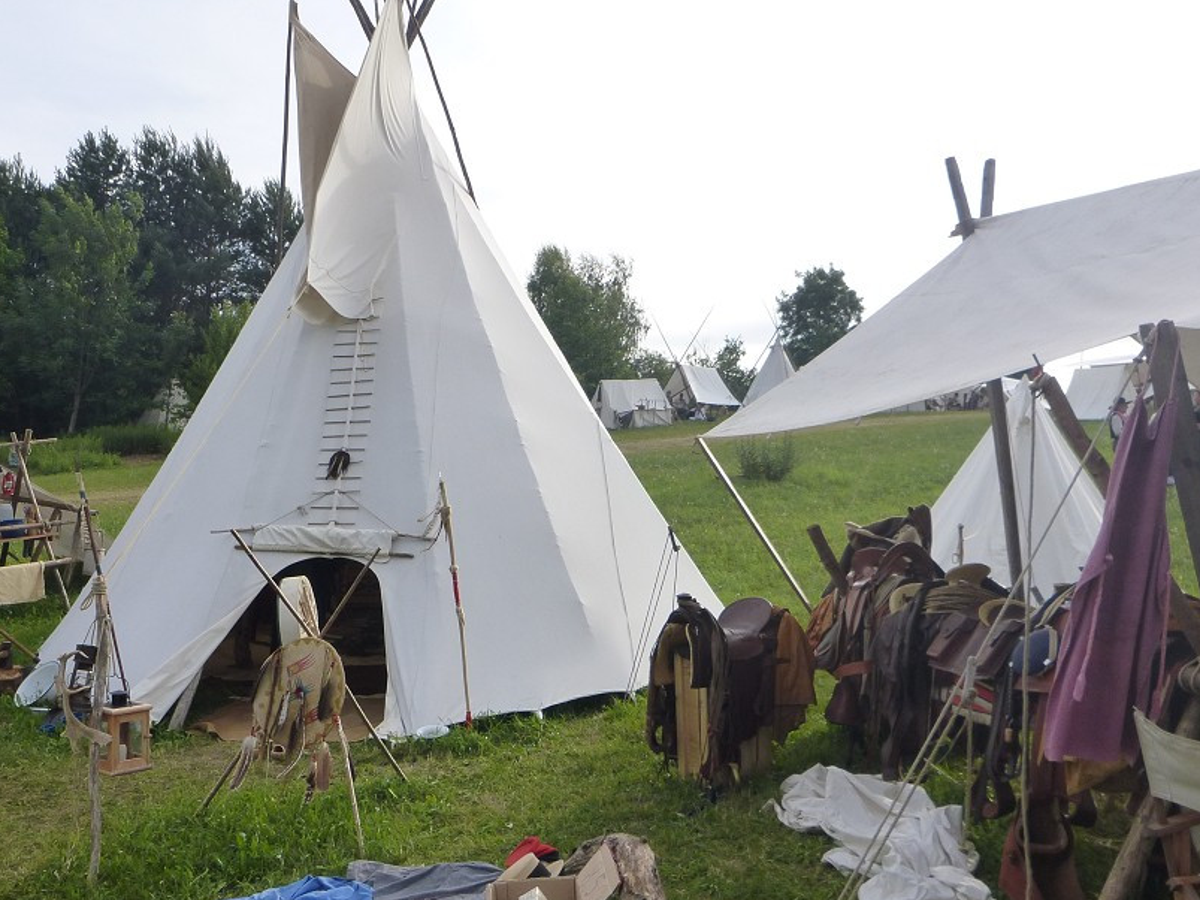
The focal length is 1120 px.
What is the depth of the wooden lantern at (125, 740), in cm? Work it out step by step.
Endpoints: (125, 706), (125, 775)
Real size ≈ 28.9 cm
Size in pixels = 775 - 706 = 69 px
Depth = focal length · real size / size in pixels = 1120 · 28.9 / 69 = 469.1 cm
